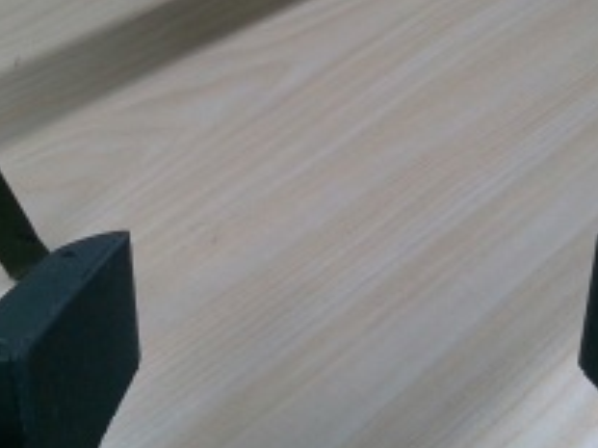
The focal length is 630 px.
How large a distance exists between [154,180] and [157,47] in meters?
0.07

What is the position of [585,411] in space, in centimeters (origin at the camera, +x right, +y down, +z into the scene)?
(7.2, 4.7, 15.7)

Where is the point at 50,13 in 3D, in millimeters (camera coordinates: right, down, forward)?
(-110, -93, 277)

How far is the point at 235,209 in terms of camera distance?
0.20m

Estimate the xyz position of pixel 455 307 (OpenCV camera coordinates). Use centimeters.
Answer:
(4.4, 2.4, 17.7)

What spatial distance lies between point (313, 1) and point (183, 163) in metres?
0.11

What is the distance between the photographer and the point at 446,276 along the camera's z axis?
184 mm

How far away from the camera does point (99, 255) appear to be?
92mm

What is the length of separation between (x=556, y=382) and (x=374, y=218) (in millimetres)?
71

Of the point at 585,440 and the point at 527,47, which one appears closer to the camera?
the point at 585,440

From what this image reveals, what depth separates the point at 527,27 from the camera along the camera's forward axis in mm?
261

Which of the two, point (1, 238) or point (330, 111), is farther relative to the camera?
point (330, 111)

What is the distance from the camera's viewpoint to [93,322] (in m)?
0.09

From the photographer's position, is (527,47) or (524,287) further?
(527,47)

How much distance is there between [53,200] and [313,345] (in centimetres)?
10.1

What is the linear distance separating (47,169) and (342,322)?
0.12 metres

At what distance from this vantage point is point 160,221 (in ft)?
0.66

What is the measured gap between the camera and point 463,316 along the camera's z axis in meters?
0.17

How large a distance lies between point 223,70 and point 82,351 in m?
0.18

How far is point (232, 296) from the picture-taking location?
0.18 meters

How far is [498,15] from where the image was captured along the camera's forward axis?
0.27 metres
